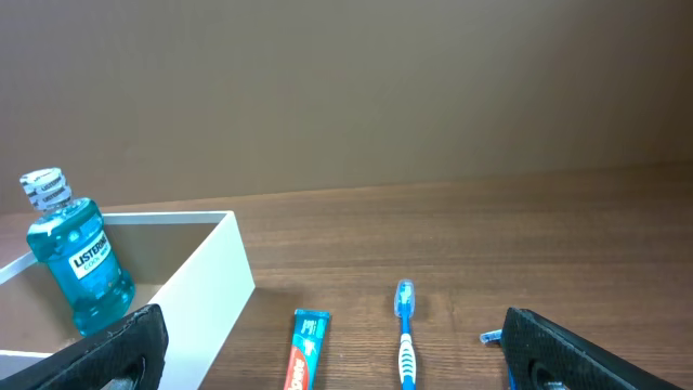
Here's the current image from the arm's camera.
From where the camera is, is point (112,127) the more distant one compared to point (91,303)? Return JSON. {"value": true}
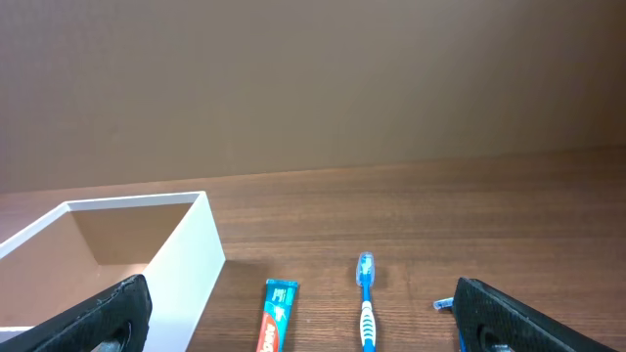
From where the camera is, is point (394,54) the more distant one compared to point (74,325)? Return JSON. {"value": true}
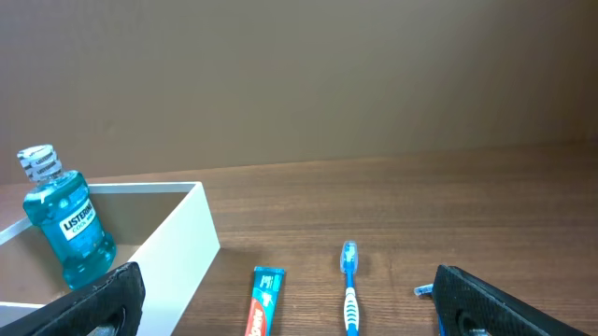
From where the camera is, is point (190,206) the more distant one compared to point (430,35)? Return JSON. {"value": false}
